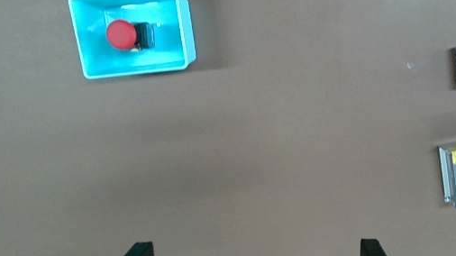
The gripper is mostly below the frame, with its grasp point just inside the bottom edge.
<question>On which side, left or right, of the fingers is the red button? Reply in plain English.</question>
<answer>I'm going with left.</answer>
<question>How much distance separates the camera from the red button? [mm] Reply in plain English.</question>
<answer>Somewhere near 446 mm.</answer>
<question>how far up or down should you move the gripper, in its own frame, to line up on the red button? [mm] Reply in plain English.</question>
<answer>Approximately 143 mm up.</answer>
